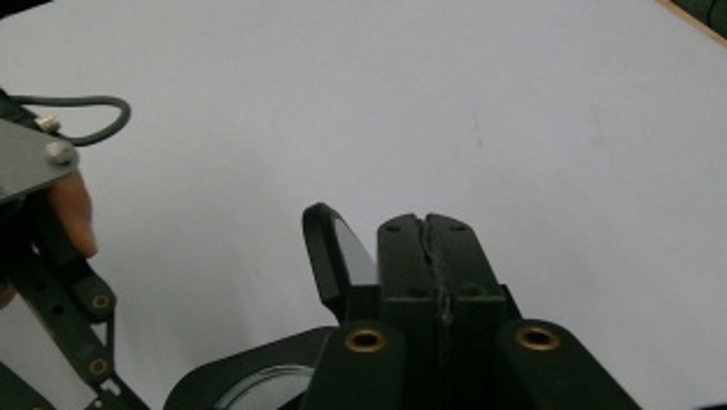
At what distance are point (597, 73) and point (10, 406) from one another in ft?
1.172

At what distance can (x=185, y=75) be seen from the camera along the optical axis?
0.379 m

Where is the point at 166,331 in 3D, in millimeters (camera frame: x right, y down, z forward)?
(-105, 68, 272)

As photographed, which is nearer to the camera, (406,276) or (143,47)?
(406,276)

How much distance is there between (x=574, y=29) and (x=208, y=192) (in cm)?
28.0

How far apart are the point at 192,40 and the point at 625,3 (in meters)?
0.329

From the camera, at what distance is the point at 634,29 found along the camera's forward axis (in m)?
0.358

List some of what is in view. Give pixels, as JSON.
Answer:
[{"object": "black lid", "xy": [336, 259]}]

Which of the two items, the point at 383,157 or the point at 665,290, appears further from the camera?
the point at 383,157

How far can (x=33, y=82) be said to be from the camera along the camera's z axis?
1.280ft

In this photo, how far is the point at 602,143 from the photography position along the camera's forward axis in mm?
308

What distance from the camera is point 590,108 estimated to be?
0.324 meters

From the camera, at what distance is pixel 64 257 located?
0.571 feet

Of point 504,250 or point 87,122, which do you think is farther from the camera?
point 87,122

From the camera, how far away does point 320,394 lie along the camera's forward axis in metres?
0.060

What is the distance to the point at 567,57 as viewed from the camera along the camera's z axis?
350 millimetres

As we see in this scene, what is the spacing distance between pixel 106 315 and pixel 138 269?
123 millimetres

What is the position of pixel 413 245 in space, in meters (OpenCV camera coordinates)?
(0.010, 0.008, 0.097)
